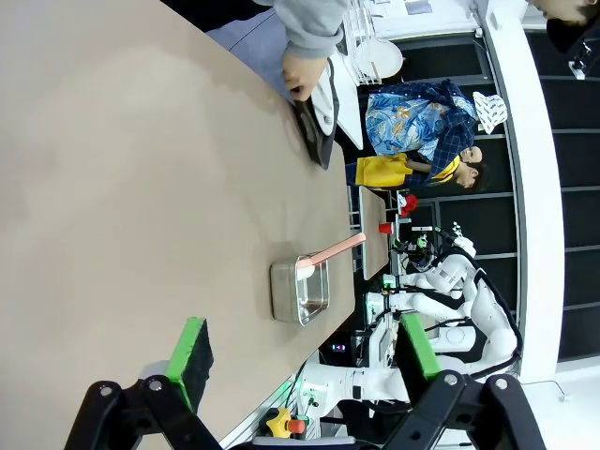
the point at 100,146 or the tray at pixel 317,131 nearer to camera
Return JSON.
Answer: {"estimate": "point at 100,146"}
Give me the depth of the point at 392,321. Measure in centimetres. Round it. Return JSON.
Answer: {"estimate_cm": 247}
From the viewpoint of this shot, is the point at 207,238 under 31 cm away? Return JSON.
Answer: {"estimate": false}
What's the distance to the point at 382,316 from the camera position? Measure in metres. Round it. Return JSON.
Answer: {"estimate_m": 2.17}
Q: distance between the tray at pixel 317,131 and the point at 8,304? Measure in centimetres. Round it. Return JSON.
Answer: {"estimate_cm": 73}
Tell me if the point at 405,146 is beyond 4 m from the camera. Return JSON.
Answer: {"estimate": false}
